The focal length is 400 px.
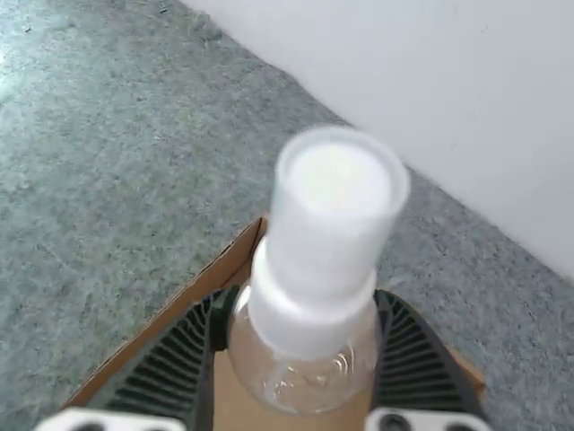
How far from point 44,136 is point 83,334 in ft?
0.644

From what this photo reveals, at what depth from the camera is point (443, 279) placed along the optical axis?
1.339 ft

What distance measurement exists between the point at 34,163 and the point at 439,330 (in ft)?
1.276

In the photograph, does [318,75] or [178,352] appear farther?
[318,75]

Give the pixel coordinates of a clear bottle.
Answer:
(309, 359)

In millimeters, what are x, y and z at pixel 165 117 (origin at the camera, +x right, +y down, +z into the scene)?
(-137, -105, 428)

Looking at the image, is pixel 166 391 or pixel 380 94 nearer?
pixel 166 391

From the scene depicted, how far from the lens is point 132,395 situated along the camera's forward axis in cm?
8.8

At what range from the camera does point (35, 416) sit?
0.240 meters

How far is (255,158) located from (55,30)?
0.903ft

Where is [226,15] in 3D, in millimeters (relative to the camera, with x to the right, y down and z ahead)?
(-91, -264, 534)

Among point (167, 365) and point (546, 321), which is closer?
point (167, 365)

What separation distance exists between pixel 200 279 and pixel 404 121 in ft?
1.033

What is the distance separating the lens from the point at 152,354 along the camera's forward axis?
100 millimetres

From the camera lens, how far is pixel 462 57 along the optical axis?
390 mm

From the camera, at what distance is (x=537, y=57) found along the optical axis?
0.348m

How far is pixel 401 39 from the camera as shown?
417mm

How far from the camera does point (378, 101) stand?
0.477 m
